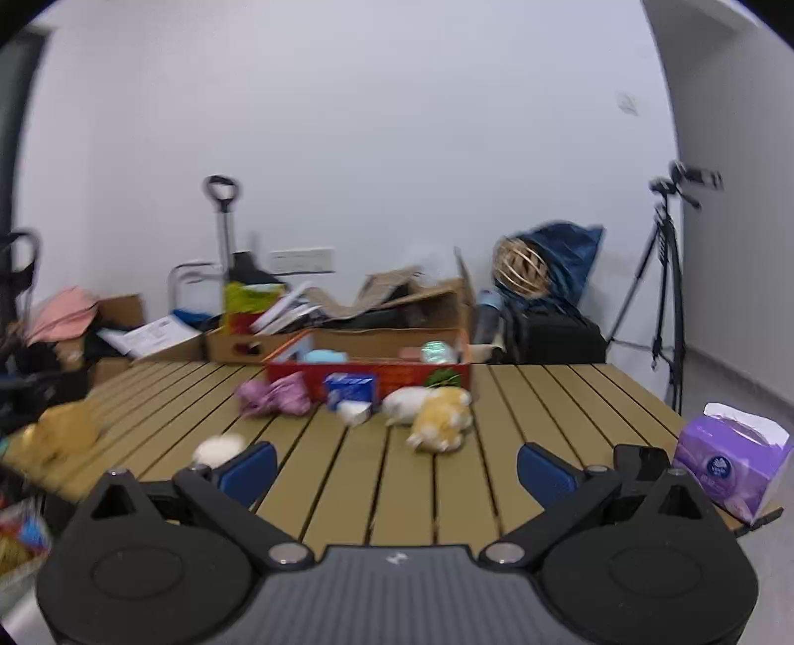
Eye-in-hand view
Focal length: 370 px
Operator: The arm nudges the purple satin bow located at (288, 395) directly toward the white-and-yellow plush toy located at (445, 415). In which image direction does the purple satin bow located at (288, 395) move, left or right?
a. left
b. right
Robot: b. right
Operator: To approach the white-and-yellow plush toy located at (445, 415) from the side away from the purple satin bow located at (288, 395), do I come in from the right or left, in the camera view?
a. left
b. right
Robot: b. right
